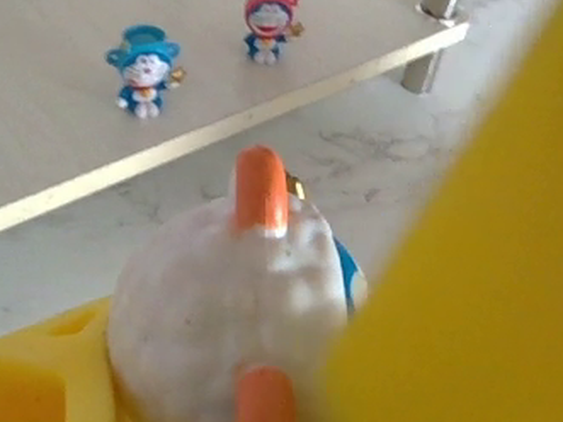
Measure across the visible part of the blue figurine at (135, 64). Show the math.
Real size ≈ 3.7 cm
Endpoints: (112, 49), (170, 88)
Size in the image = √((170 − 112)² + (88 − 49)²) = 70 px
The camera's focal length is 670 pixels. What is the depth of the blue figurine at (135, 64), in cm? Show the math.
Depth = focal length × real size ÷ size in the image = 670 × 3.7 ÷ 70 = 35.4 cm
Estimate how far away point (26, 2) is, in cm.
43.8
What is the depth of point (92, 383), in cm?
6.8
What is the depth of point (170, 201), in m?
0.407
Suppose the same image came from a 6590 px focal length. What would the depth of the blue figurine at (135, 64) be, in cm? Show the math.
Depth = focal length × real size ÷ size in the image = 6590 × 3.7 ÷ 70 = 348.3 cm
